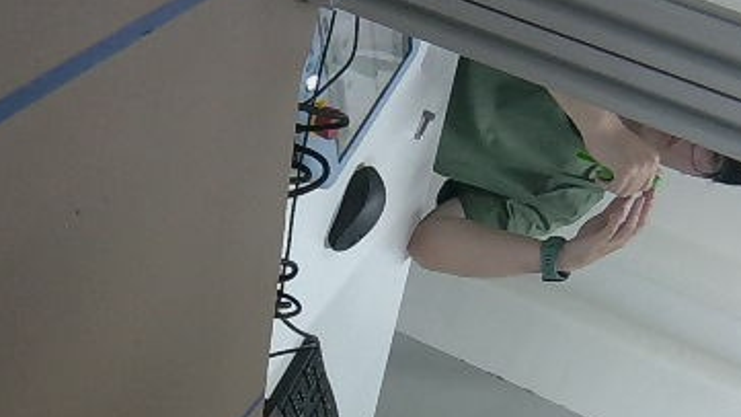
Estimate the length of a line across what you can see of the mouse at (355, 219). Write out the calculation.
Physical size ~ 10.1 cm
Opposite edges: (344, 248), (375, 170)
Apparent size = sqrt((375 - 344)**2 + (248 - 170)**2) = 84 px
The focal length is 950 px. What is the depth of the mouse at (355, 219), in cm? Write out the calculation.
Distance from the camera = focal length * physical size / apparent size = 950 * 10.1 / 84 = 114.2 cm
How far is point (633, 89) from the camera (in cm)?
48.9
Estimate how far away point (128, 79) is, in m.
0.43
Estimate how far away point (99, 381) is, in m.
0.53
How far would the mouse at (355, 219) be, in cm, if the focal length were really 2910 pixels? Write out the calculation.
Distance from the camera = focal length * physical size / apparent size = 2910 * 10.1 / 84 = 349.9 cm
